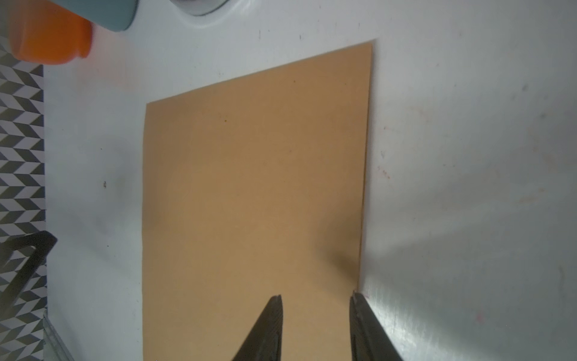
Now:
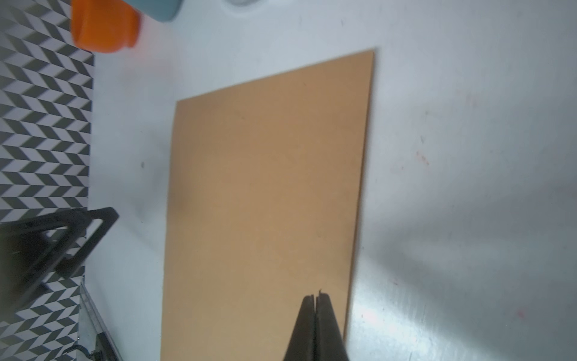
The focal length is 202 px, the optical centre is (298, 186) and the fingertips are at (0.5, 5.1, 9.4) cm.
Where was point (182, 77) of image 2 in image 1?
[146, 82]
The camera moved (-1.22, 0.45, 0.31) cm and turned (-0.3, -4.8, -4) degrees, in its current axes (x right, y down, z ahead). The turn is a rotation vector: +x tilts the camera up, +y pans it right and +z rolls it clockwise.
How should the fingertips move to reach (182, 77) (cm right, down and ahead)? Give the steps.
In image 1: (146, 82)
Lens distortion: small
With the camera's turn undone = (146, 82) rotated by (0.3, 4.8, 4) degrees = (178, 77)
Disparity in x = 178 - 182 = -4 px, too small to triangulate
Depth by eye ≈ 23.7 cm
Right of the camera ≈ -13.7 cm
Down from the camera ≈ -12.1 cm
From the fingertips = (right, down, depth) - fingertips = (-13.7, -12.1, 23.7) - (0.5, 5.1, 9.4) = (-14.2, -17.2, 14.3) cm
Between the fingers? no
